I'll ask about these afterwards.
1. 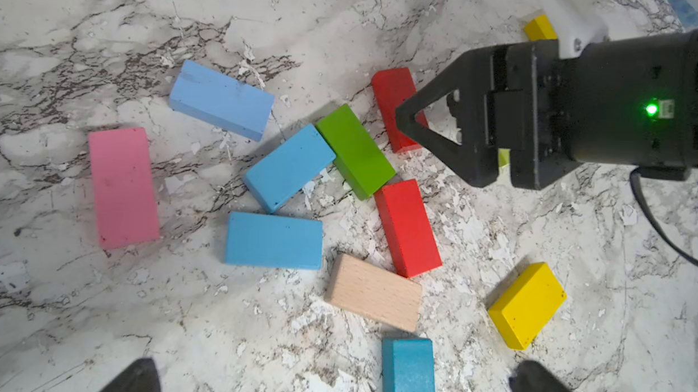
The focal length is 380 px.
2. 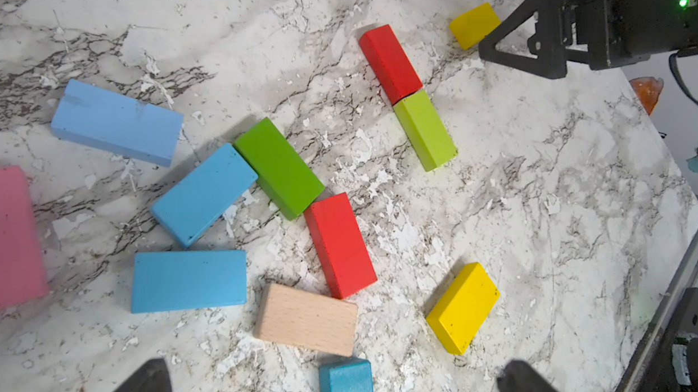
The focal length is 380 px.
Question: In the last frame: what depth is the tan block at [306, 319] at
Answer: Depth: 22.5 cm.

